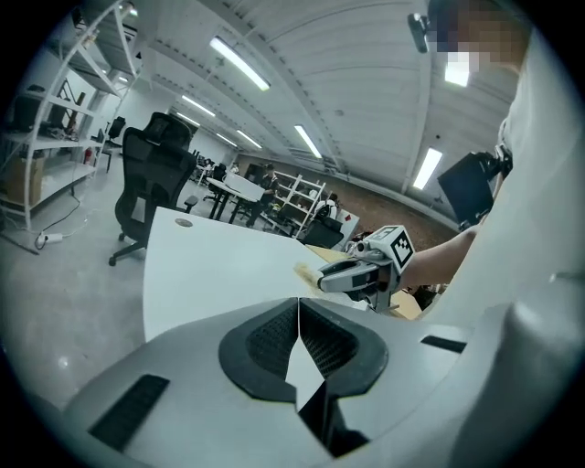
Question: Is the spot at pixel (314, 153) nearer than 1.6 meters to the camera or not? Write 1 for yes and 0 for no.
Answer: 0

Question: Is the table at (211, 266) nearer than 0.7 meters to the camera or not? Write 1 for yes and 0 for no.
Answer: 1

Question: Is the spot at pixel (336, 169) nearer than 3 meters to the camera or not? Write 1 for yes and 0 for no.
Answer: 0

